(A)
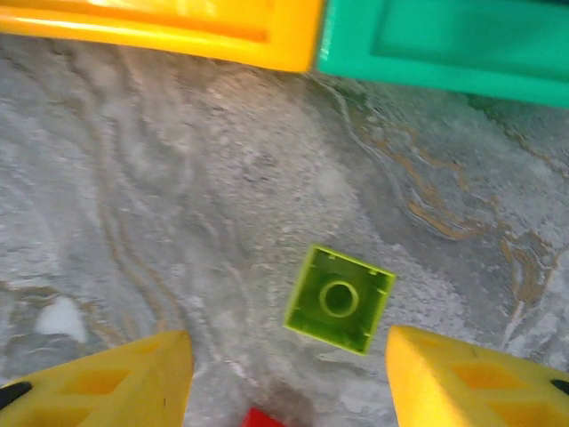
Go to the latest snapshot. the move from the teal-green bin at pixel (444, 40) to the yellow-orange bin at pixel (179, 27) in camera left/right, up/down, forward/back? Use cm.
8.3 cm left, 0.6 cm up, 0.4 cm forward
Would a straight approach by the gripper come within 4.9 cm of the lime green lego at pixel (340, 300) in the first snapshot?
yes
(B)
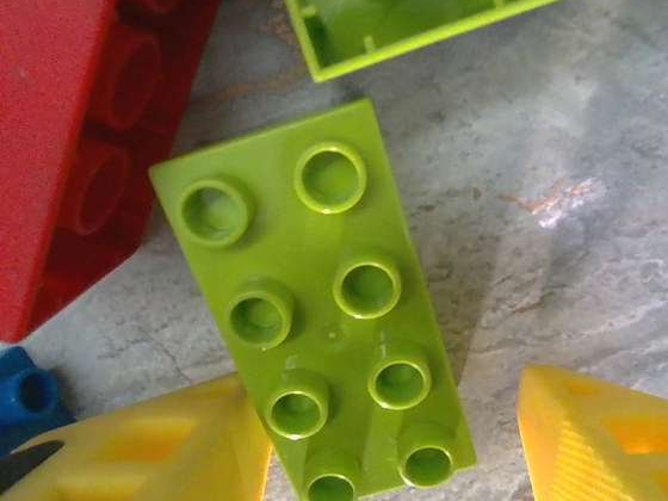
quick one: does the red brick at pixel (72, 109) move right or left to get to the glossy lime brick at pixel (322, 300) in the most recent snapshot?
right
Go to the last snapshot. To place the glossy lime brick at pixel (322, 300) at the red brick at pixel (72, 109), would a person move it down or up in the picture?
up
